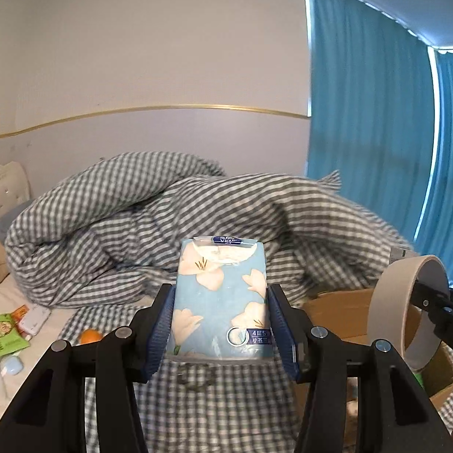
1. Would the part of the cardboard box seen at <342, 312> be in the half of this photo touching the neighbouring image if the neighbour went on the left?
no
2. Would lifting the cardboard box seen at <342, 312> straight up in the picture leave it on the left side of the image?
no
